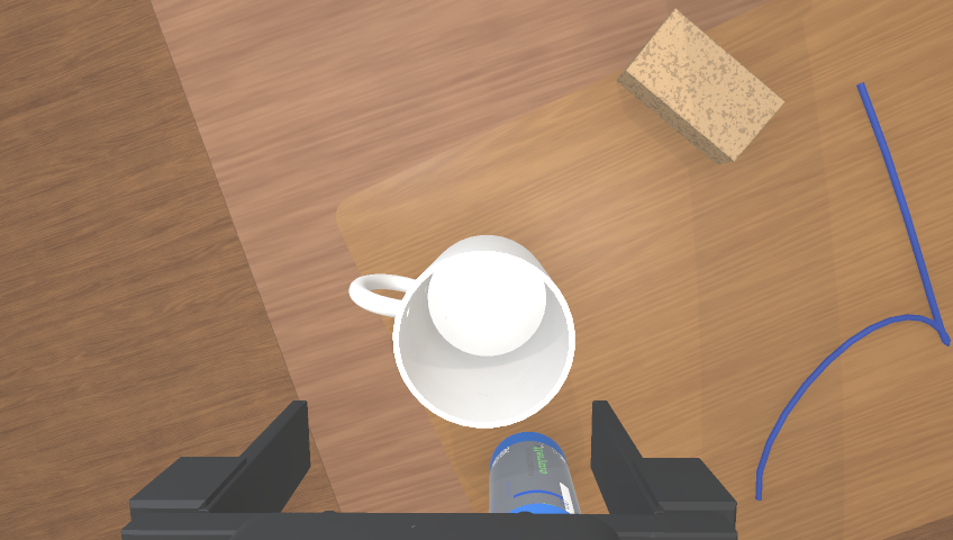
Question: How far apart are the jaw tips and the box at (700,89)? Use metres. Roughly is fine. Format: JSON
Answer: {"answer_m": 0.27}

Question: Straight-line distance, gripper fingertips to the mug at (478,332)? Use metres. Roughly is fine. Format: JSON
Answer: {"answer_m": 0.22}

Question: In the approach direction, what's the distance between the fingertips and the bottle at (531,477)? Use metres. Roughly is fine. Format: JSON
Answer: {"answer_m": 0.16}

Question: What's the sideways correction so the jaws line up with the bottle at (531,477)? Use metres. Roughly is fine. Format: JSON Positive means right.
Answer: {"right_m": 0.04}

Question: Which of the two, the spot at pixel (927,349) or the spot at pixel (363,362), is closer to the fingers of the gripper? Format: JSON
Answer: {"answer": "spot at pixel (363,362)"}

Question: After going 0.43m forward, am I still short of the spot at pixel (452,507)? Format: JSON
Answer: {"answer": false}

